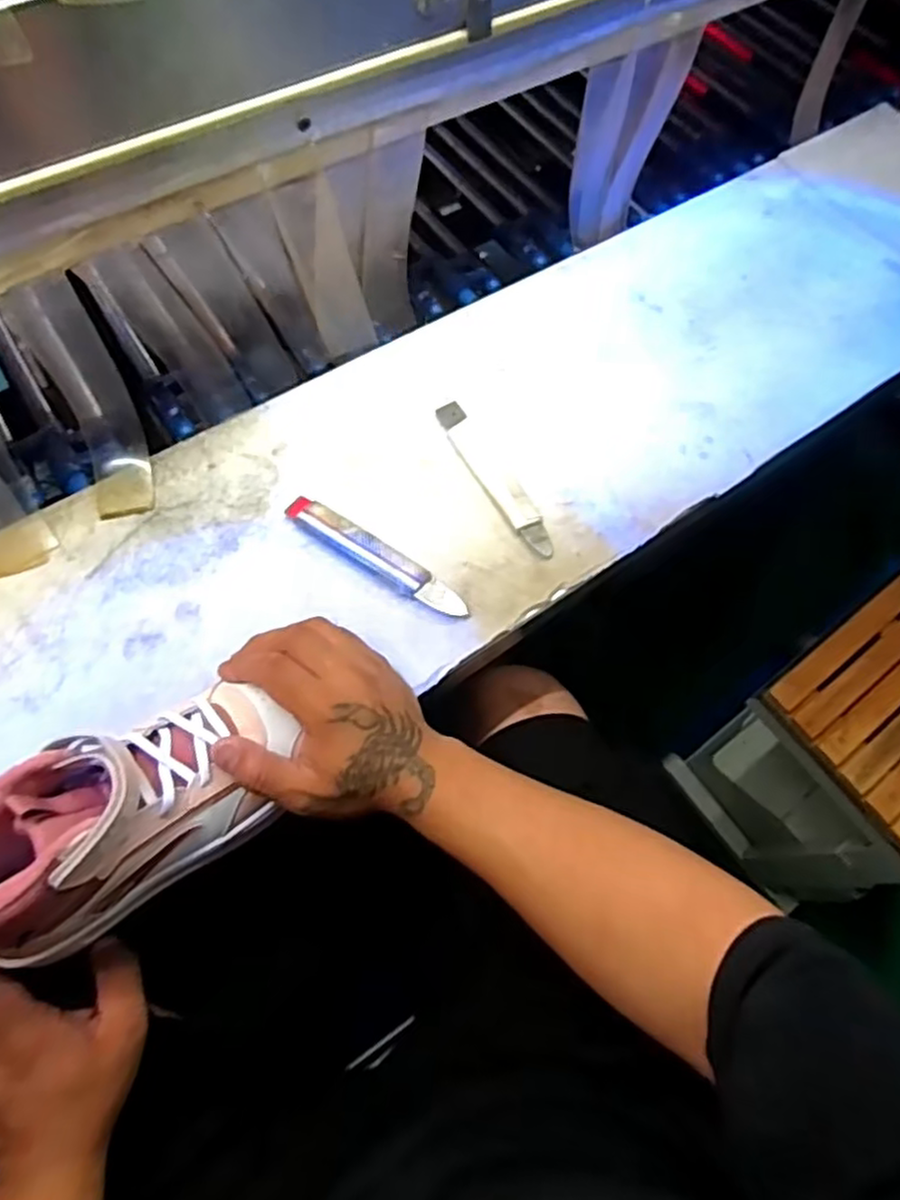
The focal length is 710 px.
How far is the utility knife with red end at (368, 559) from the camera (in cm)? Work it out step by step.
Edges: (291, 502), (468, 616)
Real span across the view ≈ 16.7 cm
Span in the image = √((468 − 291)² + (616 − 502)²) = 211 px
Depth = focal length × real span ÷ span in the image = 710 × 16.7 ÷ 211 = 56.2 cm
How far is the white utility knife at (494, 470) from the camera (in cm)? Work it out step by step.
Edges: (444, 403), (553, 556)
Real span across the view ≈ 16.0 cm
Span in the image = √((553 − 444)² + (556 − 403)²) = 188 px
Depth = focal length × real span ÷ span in the image = 710 × 16.0 ÷ 188 = 60.4 cm
